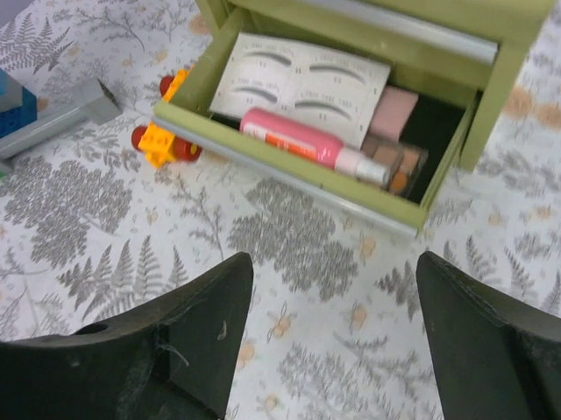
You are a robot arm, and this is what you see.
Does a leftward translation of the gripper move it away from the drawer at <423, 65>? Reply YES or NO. YES
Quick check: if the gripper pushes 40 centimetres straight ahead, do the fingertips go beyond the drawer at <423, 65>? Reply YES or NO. YES
